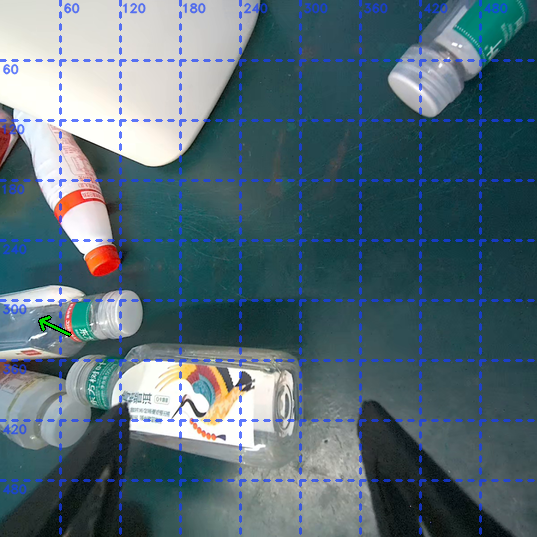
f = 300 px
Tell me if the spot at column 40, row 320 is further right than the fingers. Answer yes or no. no
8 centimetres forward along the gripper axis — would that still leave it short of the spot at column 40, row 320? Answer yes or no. yes
